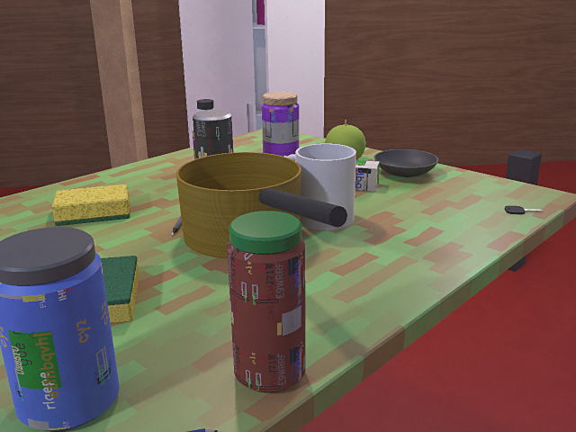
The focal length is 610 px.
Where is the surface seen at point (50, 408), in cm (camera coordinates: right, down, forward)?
(-18.9, 15.3, 48.2)

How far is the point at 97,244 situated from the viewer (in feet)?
2.739

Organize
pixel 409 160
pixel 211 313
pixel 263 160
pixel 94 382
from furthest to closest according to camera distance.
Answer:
pixel 409 160 → pixel 263 160 → pixel 211 313 → pixel 94 382

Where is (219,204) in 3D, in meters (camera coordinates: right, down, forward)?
(-0.086, -0.014, 0.758)

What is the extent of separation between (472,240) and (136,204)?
0.519m

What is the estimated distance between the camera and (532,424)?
5.350 feet

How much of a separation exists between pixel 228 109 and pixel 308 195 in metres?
1.462

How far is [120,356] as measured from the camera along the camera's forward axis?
592 mm

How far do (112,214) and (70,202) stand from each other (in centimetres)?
6.2

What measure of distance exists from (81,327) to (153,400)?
106 mm

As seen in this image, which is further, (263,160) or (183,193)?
(263,160)

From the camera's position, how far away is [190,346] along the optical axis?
0.607 meters

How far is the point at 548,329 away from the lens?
2.050 m

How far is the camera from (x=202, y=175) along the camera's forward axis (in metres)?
0.889

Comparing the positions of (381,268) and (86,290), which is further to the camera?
(381,268)

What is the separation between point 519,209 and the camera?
92.4 cm

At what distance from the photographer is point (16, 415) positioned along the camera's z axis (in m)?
0.507
